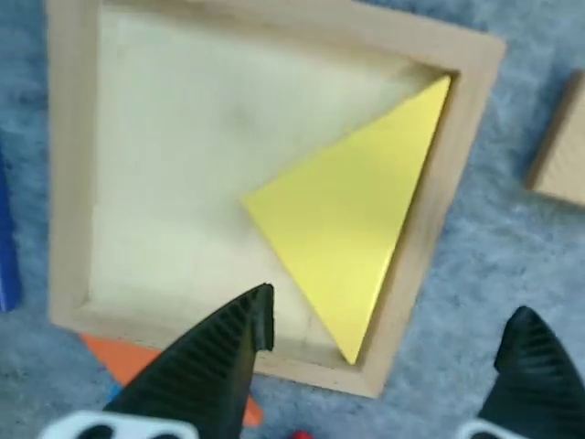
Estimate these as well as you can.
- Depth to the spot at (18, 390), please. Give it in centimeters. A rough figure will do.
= 17
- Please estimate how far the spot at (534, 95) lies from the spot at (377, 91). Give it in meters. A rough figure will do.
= 0.05
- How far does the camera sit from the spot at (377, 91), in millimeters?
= 116
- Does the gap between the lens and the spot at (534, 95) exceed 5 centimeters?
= Yes.
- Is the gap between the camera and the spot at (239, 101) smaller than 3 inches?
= No.
